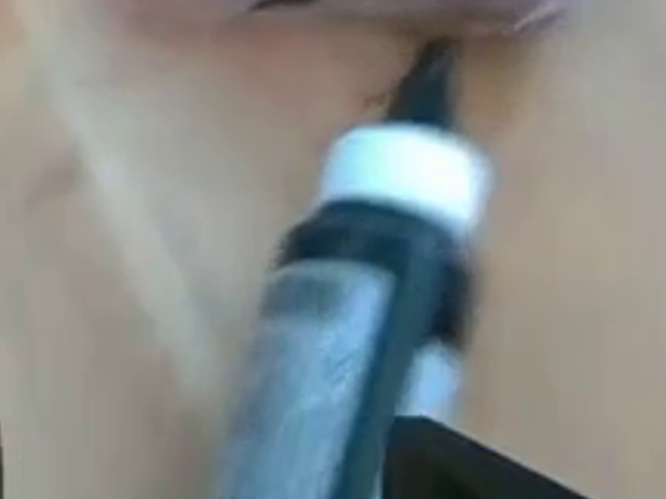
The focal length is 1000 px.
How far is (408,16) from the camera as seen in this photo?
0.202 m

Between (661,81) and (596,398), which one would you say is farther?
(661,81)

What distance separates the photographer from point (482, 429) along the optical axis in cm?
18.7

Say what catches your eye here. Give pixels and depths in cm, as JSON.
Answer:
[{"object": "dark bottle", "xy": [325, 482], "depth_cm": 14.9}]

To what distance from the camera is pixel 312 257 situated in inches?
6.58

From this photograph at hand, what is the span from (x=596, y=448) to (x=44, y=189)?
0.119 meters

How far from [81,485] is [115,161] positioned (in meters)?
0.069

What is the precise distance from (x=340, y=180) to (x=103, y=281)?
0.056m

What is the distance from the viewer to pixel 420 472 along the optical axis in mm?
101

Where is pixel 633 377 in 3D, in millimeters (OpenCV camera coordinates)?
(51, 23, 190)

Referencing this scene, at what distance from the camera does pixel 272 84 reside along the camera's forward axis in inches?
8.55

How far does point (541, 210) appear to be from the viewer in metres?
0.203

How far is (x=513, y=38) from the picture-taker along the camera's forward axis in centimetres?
21.8

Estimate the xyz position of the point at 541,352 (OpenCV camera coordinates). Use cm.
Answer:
(3.6, 1.9, 19.2)

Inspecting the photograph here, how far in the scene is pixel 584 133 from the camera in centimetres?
20.9

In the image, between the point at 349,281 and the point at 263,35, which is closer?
the point at 349,281

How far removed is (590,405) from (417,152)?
54 mm
